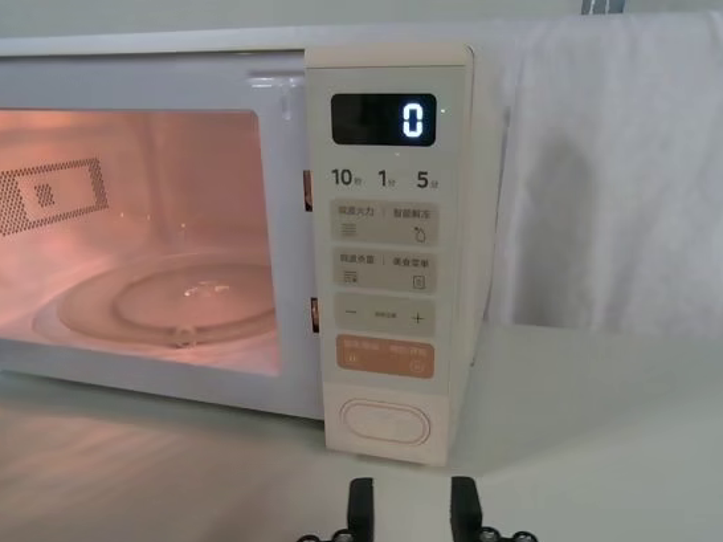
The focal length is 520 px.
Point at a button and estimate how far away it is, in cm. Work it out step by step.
Location: (375, 420)
Edge pixels: (341, 415), (429, 428)
Apparent size = sqrt((429 - 341)^2 + (428 - 415)^2) = 89 px
Actual size: about 5.6 cm
Distance from the camera = focal length * actual size / apparent size = 520 * 5.6 / 89 = 32.7 cm
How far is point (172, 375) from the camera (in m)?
0.39
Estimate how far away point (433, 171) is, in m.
0.26
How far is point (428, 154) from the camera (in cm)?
25.5
